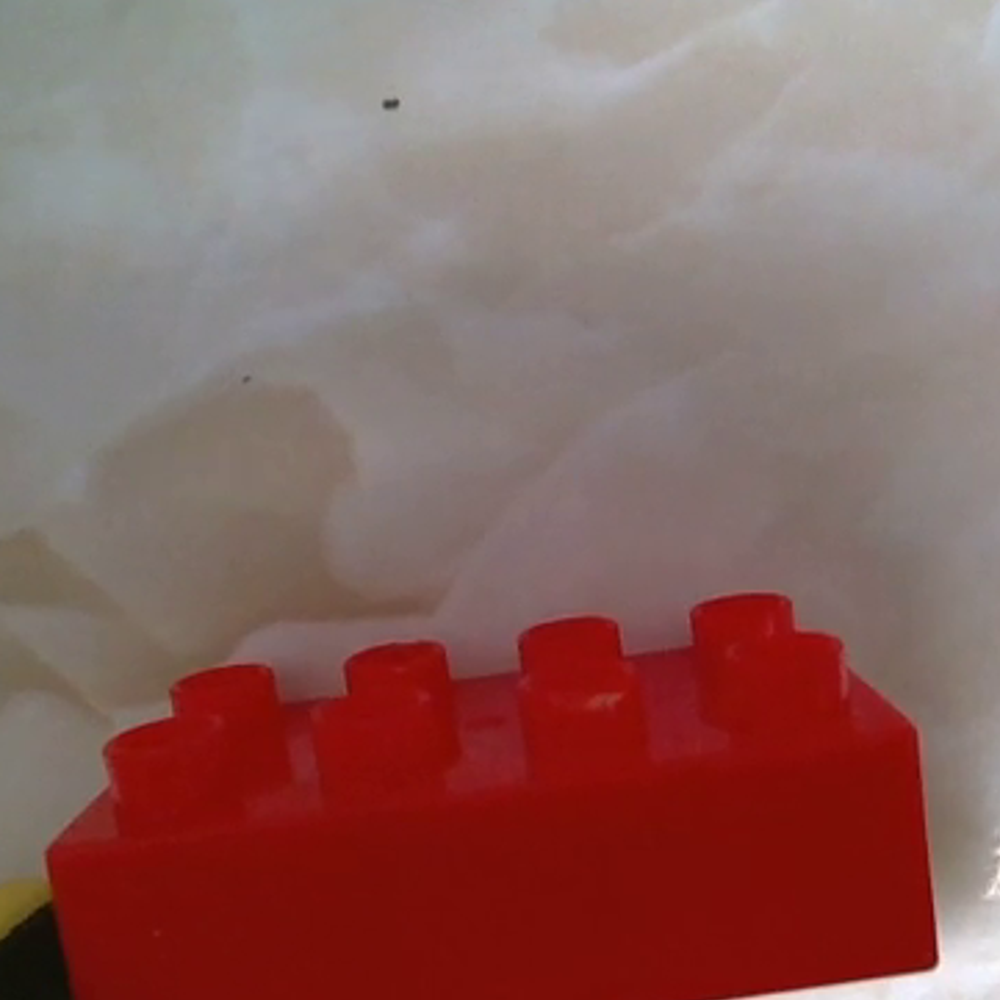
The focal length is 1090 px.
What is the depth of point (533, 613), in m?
0.108
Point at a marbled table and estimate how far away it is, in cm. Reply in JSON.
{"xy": [796, 286], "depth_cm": 10.4}
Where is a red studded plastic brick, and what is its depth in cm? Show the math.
Position in the image: (494, 871)
Edge pixels: (54, 894), (921, 770)
Apparent size = √((921 - 54)² + (894 - 770)²) = 876 px
Real size ≈ 6.3 cm
Distance = focal length · real size / apparent size = 1090 · 6.3 / 876 = 7.8 cm
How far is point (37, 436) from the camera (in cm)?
10.4
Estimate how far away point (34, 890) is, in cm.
8.7
